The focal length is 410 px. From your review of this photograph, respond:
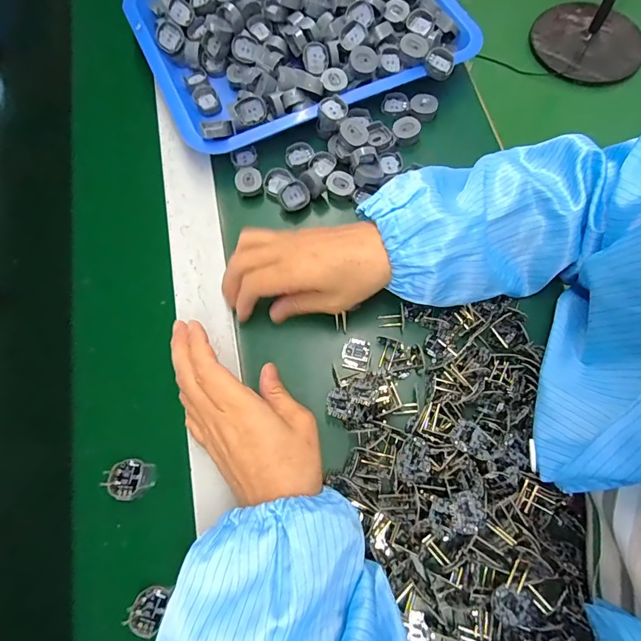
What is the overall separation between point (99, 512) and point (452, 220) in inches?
13.49

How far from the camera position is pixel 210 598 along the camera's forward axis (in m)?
0.236

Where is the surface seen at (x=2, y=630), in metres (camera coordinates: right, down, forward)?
(-0.301, 0.295, 0.430)

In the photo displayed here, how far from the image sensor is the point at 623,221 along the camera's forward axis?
0.266 m

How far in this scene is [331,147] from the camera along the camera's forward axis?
400mm

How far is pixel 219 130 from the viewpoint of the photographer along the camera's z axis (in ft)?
1.266

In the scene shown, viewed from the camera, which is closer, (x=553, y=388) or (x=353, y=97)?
(x=553, y=388)

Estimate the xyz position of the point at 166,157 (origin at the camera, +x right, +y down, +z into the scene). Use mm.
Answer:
(-157, -169, 431)

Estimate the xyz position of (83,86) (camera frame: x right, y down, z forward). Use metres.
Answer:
(-0.264, -0.264, 0.476)

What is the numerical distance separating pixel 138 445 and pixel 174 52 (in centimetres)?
40.0

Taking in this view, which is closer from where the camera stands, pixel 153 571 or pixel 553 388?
pixel 553 388

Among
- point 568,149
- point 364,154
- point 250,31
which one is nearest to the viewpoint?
point 568,149

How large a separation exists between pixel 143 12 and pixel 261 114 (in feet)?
0.633

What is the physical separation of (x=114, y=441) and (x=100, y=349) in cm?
8.6

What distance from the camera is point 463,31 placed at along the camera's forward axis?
0.419 metres

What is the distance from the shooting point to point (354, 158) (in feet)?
1.248

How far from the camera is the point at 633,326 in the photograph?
25.3cm

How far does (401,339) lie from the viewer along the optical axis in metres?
0.354

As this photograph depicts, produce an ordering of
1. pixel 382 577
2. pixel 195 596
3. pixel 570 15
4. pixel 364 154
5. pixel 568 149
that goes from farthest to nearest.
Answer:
pixel 570 15
pixel 364 154
pixel 568 149
pixel 382 577
pixel 195 596

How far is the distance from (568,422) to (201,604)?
0.243 meters

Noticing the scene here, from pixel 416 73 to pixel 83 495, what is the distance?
1.581 ft

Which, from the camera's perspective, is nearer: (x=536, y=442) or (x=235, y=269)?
(x=536, y=442)

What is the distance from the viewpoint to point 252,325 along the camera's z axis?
1.209ft
